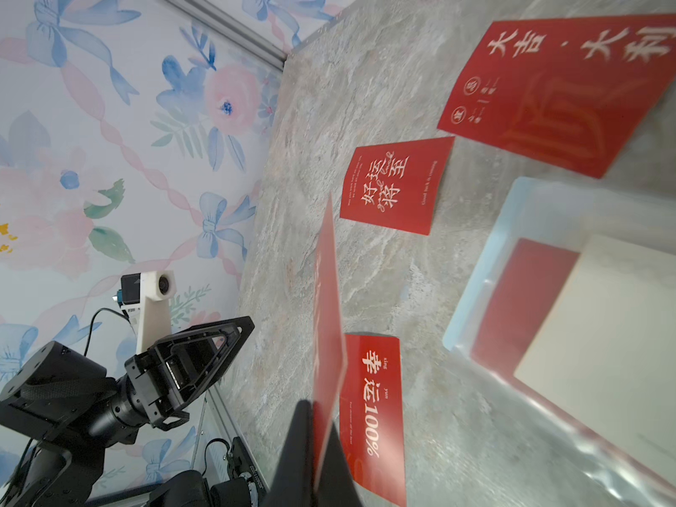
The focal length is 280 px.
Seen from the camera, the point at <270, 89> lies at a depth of 0.676 m.
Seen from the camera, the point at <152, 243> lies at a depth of 0.572 m.
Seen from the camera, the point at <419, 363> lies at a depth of 0.279 m.
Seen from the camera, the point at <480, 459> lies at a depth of 0.229 m.
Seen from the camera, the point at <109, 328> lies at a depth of 0.542 m.
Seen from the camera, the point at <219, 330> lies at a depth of 0.276 m.
